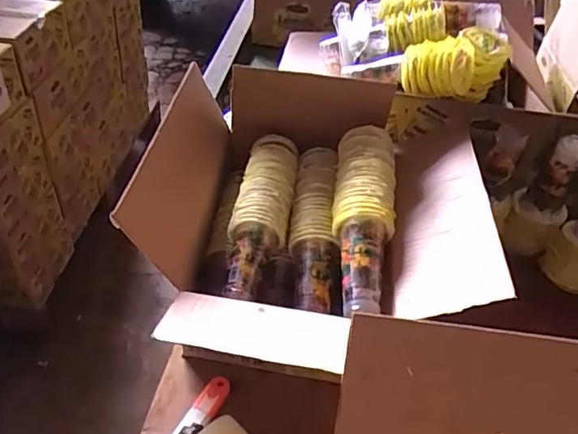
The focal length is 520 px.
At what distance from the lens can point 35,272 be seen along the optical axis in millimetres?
1353

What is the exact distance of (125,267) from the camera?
161.8 centimetres

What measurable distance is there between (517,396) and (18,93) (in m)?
1.116

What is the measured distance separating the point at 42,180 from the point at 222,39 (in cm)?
57.6

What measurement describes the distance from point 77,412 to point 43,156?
0.684 m

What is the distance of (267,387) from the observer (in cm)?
63.4

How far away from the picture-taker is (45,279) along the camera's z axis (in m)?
1.425

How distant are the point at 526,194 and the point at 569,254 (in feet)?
0.336

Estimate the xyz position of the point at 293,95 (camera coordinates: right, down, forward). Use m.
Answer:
(0.005, -0.183, 0.787)

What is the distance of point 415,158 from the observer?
0.815m

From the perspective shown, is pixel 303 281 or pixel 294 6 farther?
pixel 294 6

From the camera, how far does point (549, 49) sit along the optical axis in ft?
3.485

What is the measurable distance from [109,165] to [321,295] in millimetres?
1371

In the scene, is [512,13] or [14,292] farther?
[14,292]

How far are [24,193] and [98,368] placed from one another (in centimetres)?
52.5

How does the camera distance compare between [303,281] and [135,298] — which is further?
[135,298]

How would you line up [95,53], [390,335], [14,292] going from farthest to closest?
1. [95,53]
2. [14,292]
3. [390,335]

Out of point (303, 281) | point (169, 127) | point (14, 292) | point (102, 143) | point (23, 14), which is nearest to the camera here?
point (303, 281)

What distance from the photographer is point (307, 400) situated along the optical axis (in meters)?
0.630

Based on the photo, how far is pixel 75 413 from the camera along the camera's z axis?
1341mm

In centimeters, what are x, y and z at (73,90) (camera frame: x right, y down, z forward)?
(-59.0, -34.6, 137.4)

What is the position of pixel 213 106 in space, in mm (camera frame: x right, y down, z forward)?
(-125, -181, 845)

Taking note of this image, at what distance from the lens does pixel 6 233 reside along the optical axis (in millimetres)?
1137
